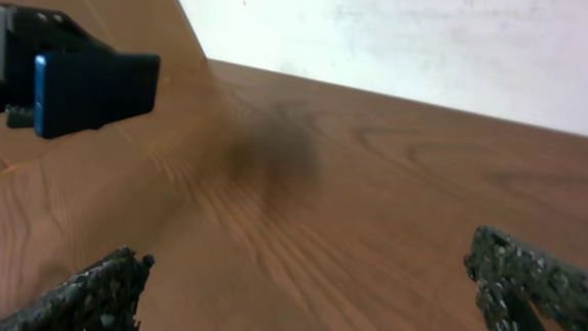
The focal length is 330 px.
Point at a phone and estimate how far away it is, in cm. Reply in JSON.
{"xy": [94, 87], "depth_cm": 31.2}
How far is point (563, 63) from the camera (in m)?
0.351
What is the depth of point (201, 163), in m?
0.586
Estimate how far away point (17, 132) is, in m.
0.817
